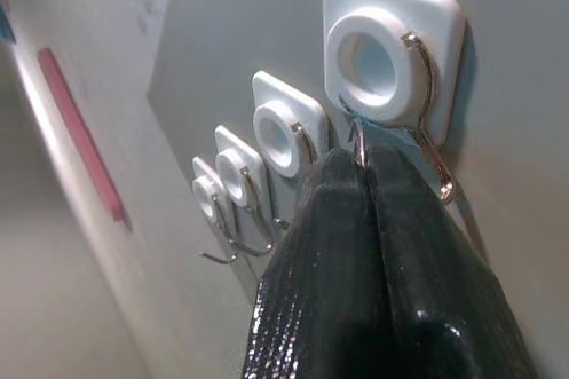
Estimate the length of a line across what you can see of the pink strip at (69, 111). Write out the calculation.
Real span ≈ 29.3 cm
Endpoints: (41, 50), (120, 220)
Apparent span = √((120 − 41)² + (220 − 50)²) = 187 px
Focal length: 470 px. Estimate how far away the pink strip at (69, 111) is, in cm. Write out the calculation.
Distance from the camera = focal length × real span / apparent span = 470 × 29.3 / 187 = 73.6 cm
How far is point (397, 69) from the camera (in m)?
0.11
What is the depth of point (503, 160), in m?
0.11
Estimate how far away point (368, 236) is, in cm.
6.7
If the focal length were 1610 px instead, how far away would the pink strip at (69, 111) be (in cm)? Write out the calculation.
Distance from the camera = focal length × real span / apparent span = 1610 × 29.3 / 187 = 252.3 cm
